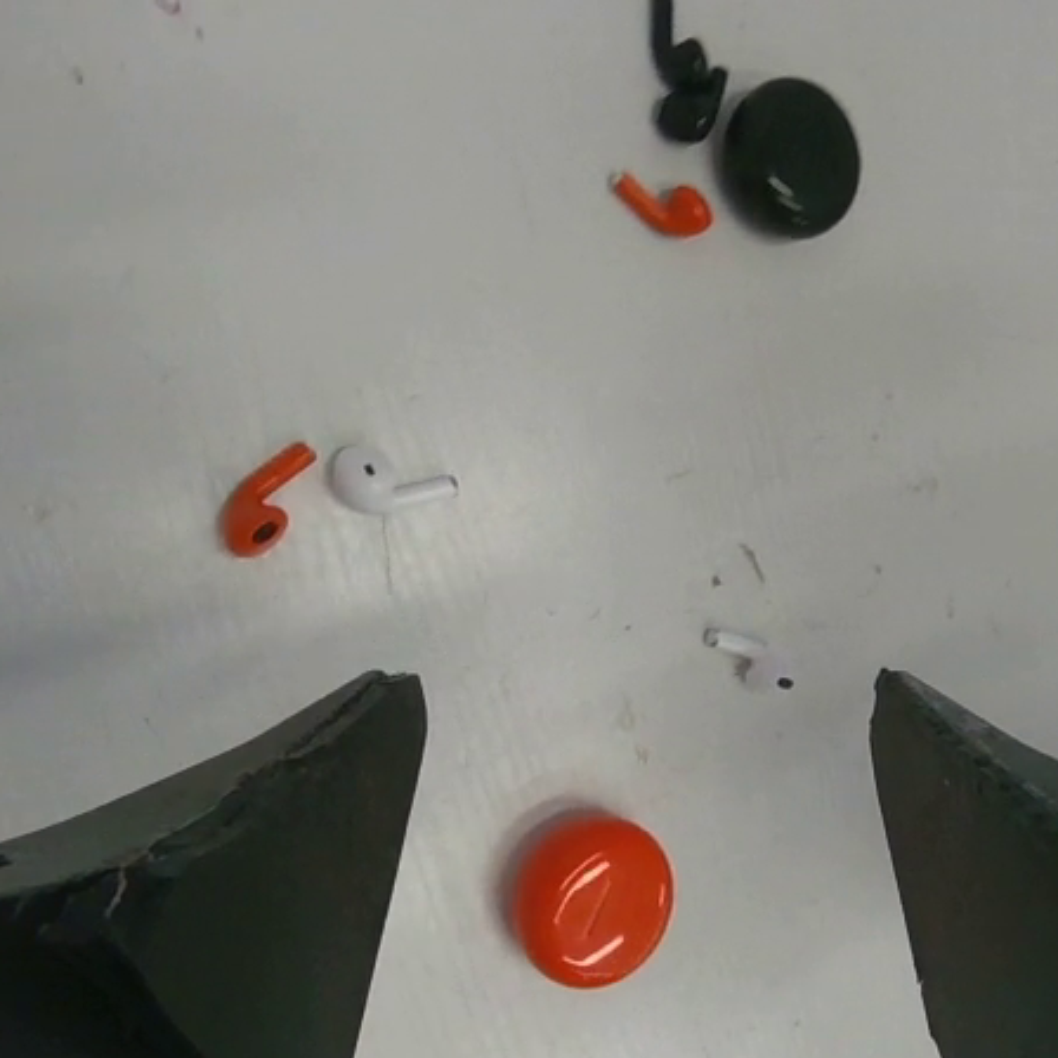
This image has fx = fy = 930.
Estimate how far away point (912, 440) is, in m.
0.344
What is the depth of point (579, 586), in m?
0.275
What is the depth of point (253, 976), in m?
0.088
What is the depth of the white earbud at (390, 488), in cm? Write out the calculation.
True span ≈ 2.6 cm
Edge pixels: (331, 467), (426, 502)
Span in the image = √((426 - 331)² + (502 - 467)²) = 101 px
Distance = focal length × true span / span in the image = 930 × 2.6 / 101 = 23.9 cm
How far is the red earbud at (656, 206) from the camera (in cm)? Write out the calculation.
True span ≈ 2.8 cm
Edge pixels: (621, 199), (711, 217)
Span in the image = √((711 - 621)² + (217 - 199)²) = 92 px
Distance = focal length × true span / span in the image = 930 × 2.8 / 92 = 28.3 cm
